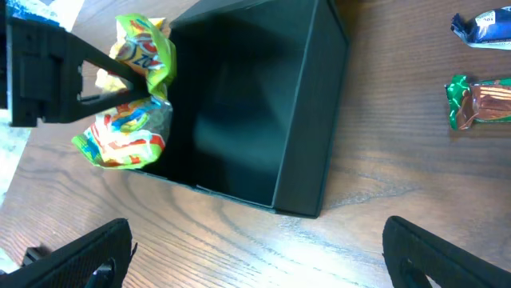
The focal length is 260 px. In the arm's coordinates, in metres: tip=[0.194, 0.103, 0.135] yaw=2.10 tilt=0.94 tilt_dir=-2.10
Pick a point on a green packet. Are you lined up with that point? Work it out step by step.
Green packet: pixel (480, 99)
Going straight down, the gripper lands at: (354, 238)
Offset right in the picture ≈ 0.098 m
Offset up in the picture ≈ 0.087 m
Picture right, in the arm's axes = (cos(yaw), sin(yaw)) = (cos(2.10), sin(2.10)) = (-0.505, 0.863)
Picture up, in the arm's axes = (-sin(yaw), cos(yaw)) = (-0.863, -0.505)
Move = offset right × picture right + offset up × picture up = 0.098 × (-0.505, 0.863) + 0.087 × (-0.863, -0.505) = (-0.125, 0.041) m
Goal = tip + move = (0.194, 0.103) + (-0.125, 0.041) = (0.069, 0.144) m
Distance to move = √((-0.125)² + 0.041²) = 0.132 m
Lined up (within 0.02 m)? 0.132 ≥ 0.02, so no
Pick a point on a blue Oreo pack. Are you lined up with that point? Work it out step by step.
Blue Oreo pack: pixel (483, 32)
Going straight down, the gripper lands at: (354, 238)
Offset right in the picture ≈ 0.110 m
Offset up in the picture ≈ 0.135 m
Picture right, in the arm's axes = (cos(yaw), sin(yaw)) = (cos(2.10), sin(2.10)) = (-0.505, 0.863)
Picture up, in the arm's axes = (-sin(yaw), cos(yaw)) = (-0.863, -0.505)
Move = offset right × picture right + offset up × picture up = 0.110 × (-0.505, 0.863) + 0.135 × (-0.863, -0.505) = (-0.172, 0.027) m
Goal = tip + move = (0.194, 0.103) + (-0.172, 0.027) = (0.022, 0.130) m
Distance to move = √((-0.172)² + 0.027²) = 0.174 m
Lined up (within 0.02 m)? 0.174 ≥ 0.02, so no
